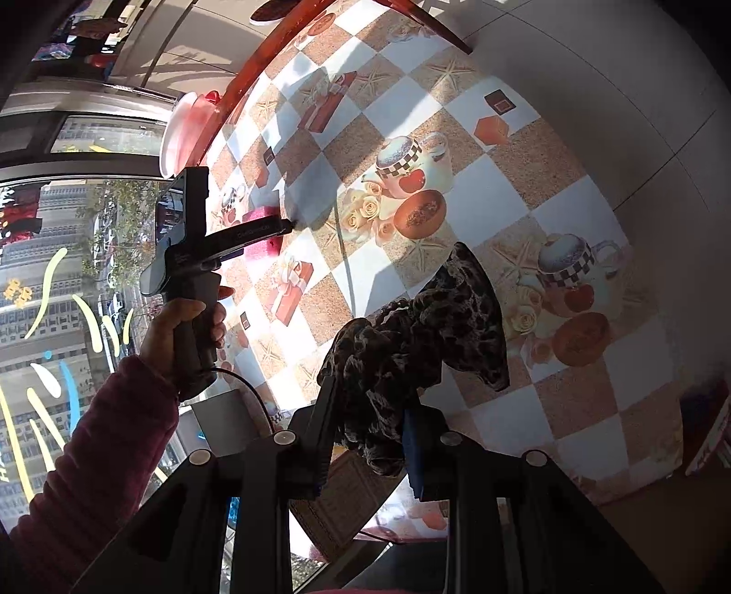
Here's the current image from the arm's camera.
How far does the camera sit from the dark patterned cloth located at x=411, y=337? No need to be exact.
about 11cm

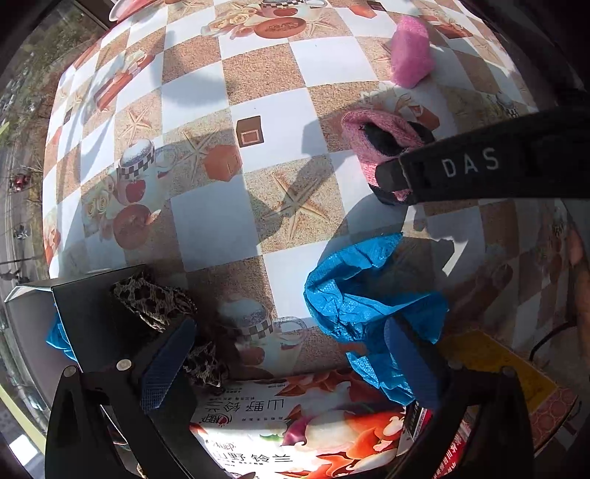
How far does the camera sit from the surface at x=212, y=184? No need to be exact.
about 16cm

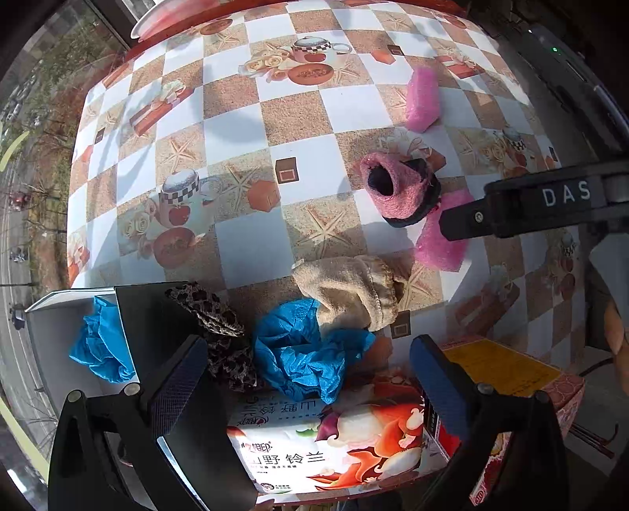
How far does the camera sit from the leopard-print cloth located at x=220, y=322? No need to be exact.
about 15cm

